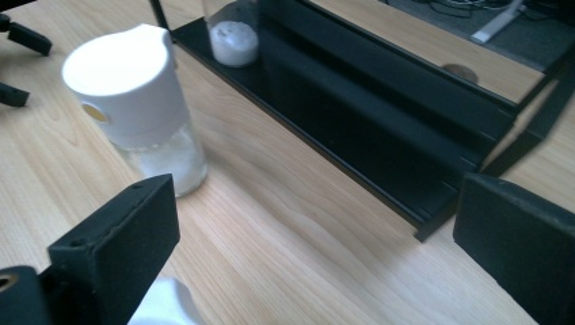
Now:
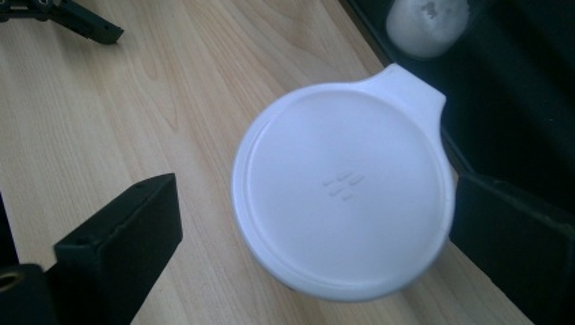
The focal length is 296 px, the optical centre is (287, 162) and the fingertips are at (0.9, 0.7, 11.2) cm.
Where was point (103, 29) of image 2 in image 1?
[12, 92]
